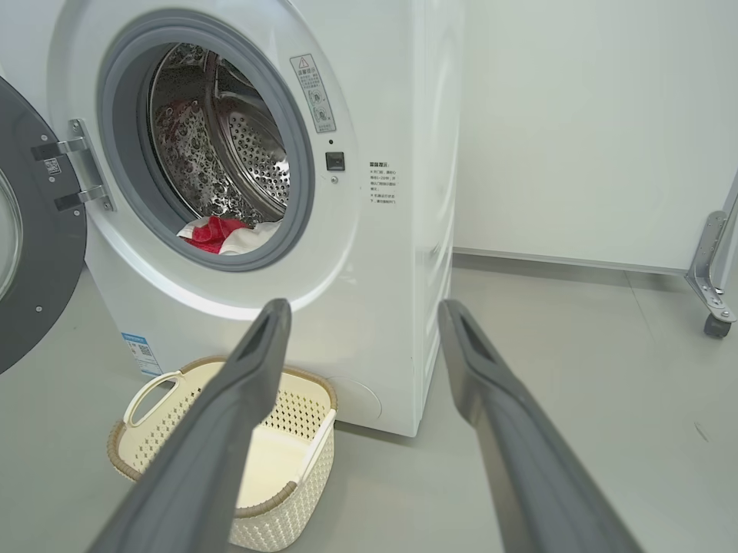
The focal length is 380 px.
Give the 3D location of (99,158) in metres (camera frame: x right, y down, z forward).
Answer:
(-0.405, -0.178, 0.547)

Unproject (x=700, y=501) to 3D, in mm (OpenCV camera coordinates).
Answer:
(490, 332, 534)

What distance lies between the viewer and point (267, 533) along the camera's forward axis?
1.487 feet

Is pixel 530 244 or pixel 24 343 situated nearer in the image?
pixel 24 343

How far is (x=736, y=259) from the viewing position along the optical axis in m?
1.15

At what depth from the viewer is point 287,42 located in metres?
0.41

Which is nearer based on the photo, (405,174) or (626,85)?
(405,174)

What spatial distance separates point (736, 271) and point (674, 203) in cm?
40.9

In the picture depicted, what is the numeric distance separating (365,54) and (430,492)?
1.944ft

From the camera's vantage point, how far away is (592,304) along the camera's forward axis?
3.273 feet

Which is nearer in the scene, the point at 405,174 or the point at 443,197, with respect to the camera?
the point at 405,174

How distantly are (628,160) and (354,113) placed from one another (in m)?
0.79

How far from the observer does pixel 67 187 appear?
52.4 cm

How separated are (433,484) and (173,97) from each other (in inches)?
28.90

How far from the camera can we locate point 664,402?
704 millimetres

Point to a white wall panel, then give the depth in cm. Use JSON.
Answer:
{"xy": [588, 131], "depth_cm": 89.5}

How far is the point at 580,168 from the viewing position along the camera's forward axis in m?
0.94

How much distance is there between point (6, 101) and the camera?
45.1cm
